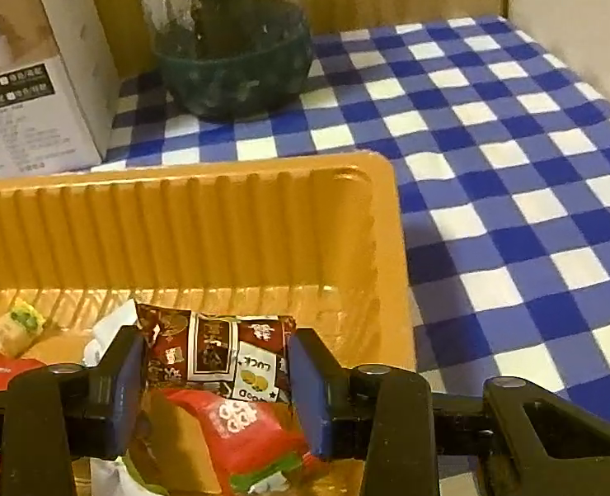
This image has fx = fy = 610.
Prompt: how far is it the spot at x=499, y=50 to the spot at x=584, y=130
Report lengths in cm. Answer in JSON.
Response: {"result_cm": 14.2}

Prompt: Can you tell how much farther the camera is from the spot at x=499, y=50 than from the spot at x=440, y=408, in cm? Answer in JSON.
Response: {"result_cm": 42.2}

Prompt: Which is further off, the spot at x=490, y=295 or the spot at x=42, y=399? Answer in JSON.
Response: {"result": "spot at x=490, y=295"}

